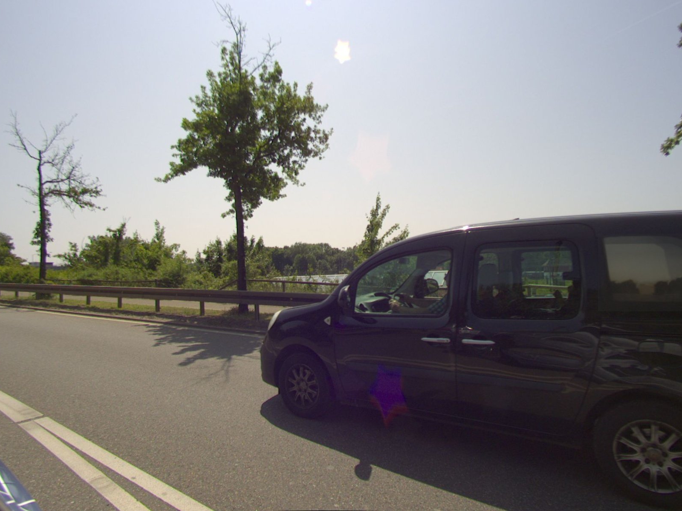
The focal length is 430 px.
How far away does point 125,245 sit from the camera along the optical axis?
26579mm

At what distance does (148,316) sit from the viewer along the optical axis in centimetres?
1128

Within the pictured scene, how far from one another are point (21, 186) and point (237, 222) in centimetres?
1178

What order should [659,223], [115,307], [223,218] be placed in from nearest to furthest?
[659,223] < [223,218] < [115,307]

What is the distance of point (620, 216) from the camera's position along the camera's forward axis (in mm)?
3220

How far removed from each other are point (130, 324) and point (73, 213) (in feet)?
38.1

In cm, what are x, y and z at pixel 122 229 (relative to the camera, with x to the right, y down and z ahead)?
(-1399, -163, 2681)

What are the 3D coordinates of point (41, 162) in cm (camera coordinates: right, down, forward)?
(-1322, -397, 1835)

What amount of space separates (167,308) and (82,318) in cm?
250

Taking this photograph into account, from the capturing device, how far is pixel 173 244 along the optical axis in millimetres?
25897

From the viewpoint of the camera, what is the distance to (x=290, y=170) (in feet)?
40.2

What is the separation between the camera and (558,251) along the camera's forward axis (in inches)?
117

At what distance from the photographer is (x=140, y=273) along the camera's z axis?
67.6ft

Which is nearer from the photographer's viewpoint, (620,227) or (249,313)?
(620,227)

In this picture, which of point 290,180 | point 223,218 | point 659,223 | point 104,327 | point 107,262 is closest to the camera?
point 659,223

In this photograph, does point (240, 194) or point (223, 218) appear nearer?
point (240, 194)

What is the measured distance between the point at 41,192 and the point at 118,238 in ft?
28.2

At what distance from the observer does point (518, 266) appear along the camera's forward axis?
9.98 feet

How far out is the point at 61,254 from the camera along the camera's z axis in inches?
1380

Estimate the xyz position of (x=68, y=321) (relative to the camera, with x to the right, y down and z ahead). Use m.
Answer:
(-7.52, 1.76, 11.52)

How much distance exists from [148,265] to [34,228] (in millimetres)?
5255

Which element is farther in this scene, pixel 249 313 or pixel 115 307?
pixel 115 307

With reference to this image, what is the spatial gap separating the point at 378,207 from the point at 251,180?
4.30 m
